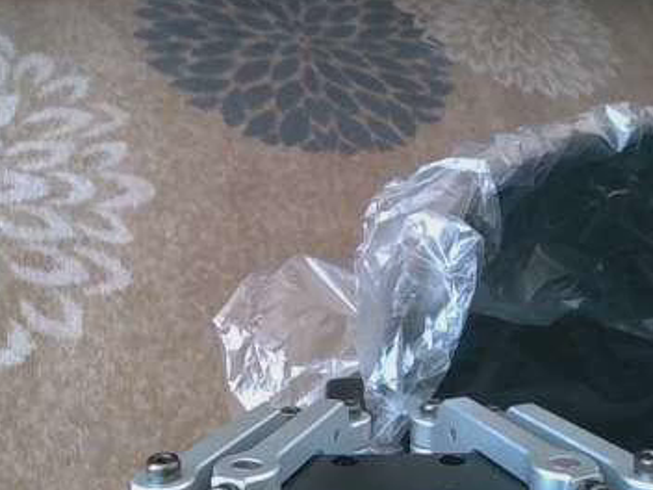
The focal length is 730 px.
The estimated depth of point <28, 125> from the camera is 676 mm.
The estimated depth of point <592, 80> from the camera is 984 mm.
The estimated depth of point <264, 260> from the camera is 644 mm.
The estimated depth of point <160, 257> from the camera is 622 mm.
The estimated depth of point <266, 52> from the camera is 835 mm.
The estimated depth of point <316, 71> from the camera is 836 mm.
